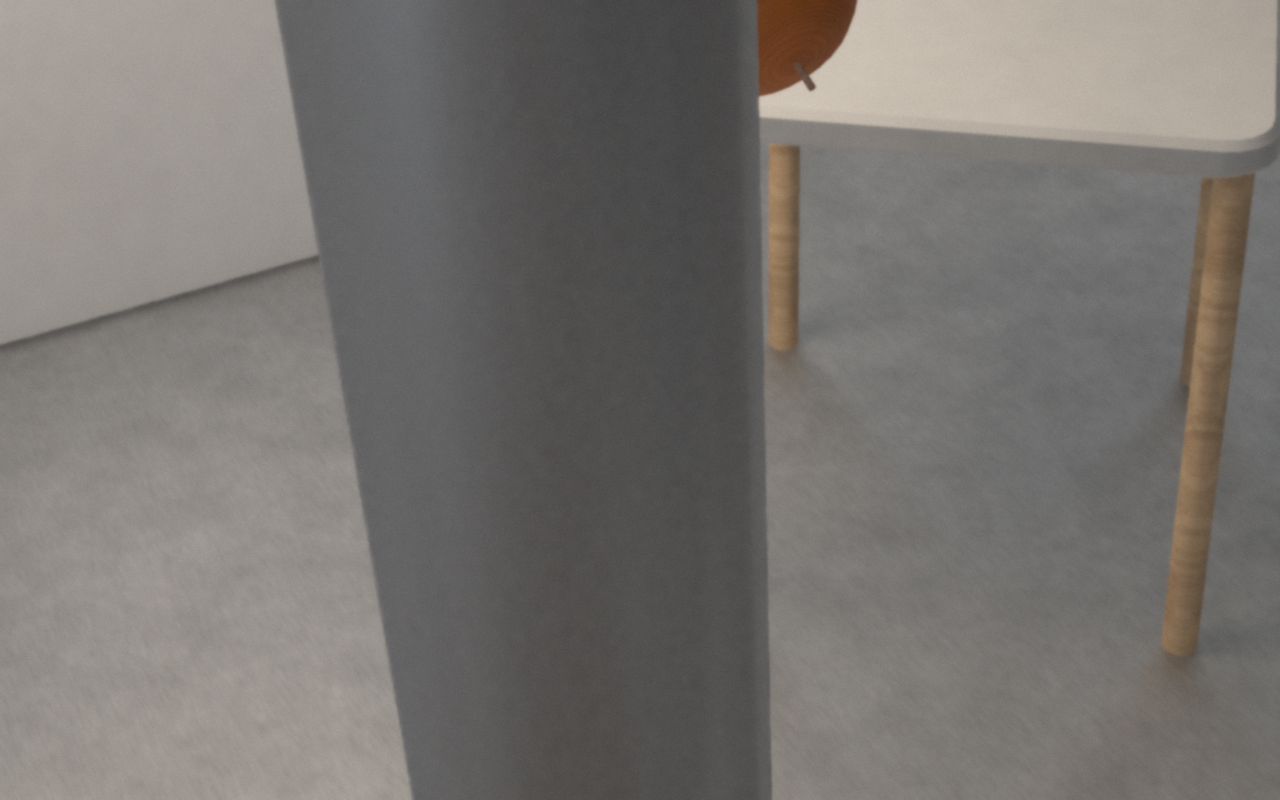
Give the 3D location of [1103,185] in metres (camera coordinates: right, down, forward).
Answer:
(0.476, -0.220, 2.650)

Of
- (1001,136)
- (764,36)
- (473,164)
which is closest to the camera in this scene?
(473,164)

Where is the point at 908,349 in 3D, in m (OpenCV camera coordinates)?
(0.250, -0.047, 2.409)

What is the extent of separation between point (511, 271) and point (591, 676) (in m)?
0.089

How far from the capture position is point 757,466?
433 mm

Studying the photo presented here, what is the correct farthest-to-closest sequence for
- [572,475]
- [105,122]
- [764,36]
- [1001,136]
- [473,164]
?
[105,122]
[1001,136]
[764,36]
[572,475]
[473,164]

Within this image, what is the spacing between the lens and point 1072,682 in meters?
2.014

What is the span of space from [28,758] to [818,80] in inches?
31.07

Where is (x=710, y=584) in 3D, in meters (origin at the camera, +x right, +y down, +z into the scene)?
(0.012, 0.031, 0.429)

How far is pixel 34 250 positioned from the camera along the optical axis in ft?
7.935

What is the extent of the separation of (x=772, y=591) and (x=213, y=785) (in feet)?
1.582

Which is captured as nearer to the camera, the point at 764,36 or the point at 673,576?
the point at 673,576

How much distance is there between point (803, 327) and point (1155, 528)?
0.428 m

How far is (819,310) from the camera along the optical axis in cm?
246.9

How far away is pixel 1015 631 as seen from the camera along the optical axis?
6.782ft

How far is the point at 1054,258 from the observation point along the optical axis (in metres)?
2.535

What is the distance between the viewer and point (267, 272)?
2554mm

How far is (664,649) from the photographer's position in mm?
430

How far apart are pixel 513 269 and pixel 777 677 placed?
1.683m

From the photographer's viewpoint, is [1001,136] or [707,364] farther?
[1001,136]

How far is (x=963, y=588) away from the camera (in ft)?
6.936

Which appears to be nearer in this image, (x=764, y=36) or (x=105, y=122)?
(x=764, y=36)
